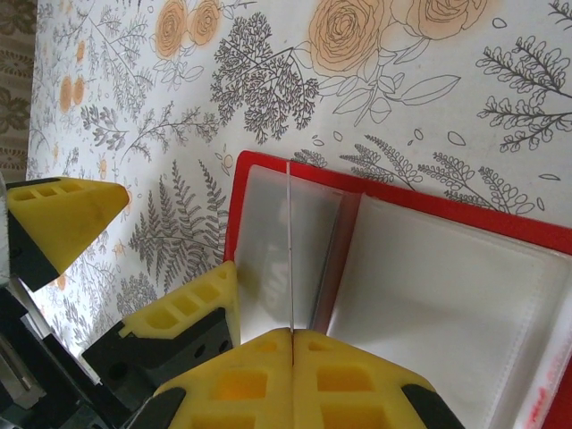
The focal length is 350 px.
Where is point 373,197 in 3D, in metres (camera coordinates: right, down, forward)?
(0.033, -0.007, 0.136)

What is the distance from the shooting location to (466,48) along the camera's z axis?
0.376 ft

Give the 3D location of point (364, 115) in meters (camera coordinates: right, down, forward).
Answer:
(0.030, -0.039, 0.140)

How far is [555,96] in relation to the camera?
99 millimetres

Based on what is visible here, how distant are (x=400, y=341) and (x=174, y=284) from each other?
15.6cm

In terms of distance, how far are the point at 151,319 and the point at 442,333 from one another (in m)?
0.106

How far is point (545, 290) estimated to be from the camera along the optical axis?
3.95 inches

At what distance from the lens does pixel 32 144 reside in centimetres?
46.8

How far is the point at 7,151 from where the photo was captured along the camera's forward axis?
529 millimetres

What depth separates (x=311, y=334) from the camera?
8.6 cm

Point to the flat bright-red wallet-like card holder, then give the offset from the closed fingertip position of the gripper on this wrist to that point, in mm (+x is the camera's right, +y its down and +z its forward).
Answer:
(269,164), offset (-10, -59, 75)

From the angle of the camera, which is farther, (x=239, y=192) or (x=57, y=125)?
(x=57, y=125)

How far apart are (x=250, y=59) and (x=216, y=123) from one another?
4.1 centimetres

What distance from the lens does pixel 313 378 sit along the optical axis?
0.219 ft

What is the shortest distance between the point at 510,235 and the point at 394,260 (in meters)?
0.039

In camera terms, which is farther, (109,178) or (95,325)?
(95,325)

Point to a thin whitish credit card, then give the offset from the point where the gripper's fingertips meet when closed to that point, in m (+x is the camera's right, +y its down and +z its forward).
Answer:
(290,251), offset (-0.001, -0.020, 0.051)

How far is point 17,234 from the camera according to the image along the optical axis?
0.179m
